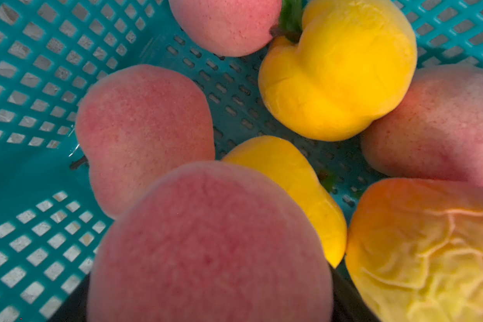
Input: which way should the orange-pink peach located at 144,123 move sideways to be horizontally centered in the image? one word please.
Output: Right
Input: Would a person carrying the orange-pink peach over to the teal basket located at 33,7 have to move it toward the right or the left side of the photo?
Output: Left
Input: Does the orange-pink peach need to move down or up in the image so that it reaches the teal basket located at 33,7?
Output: Up
